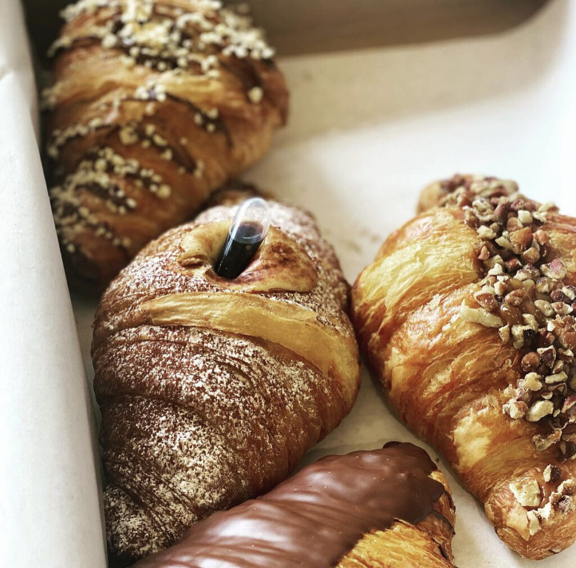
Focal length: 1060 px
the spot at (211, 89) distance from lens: 16.5 inches.
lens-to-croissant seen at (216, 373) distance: 13.0 inches.
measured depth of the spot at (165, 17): 17.1 inches.
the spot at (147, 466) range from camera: 12.8 inches.
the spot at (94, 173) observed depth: 16.1 inches.
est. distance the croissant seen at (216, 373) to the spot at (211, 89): 5.4 inches.
